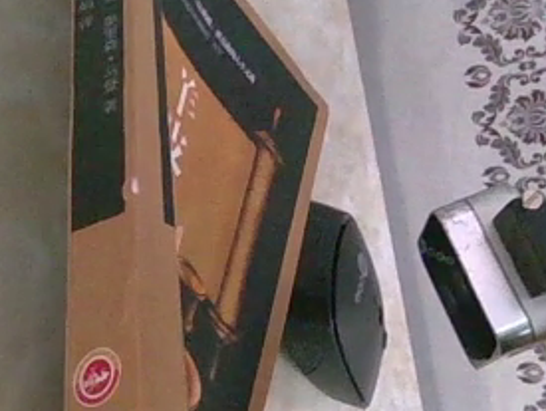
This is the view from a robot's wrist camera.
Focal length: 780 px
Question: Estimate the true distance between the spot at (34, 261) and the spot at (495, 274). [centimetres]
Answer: 11.6 cm.

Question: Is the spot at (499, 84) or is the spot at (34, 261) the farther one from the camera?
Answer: The spot at (499, 84).

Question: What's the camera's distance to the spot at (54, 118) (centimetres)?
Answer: 19.9 cm.

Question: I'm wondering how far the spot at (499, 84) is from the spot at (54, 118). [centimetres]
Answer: 31.8 cm.

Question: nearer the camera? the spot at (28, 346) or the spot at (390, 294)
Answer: The spot at (28, 346).

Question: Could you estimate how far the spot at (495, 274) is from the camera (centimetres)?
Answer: 20.3 cm.

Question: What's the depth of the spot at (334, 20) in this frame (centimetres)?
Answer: 38.3 cm.

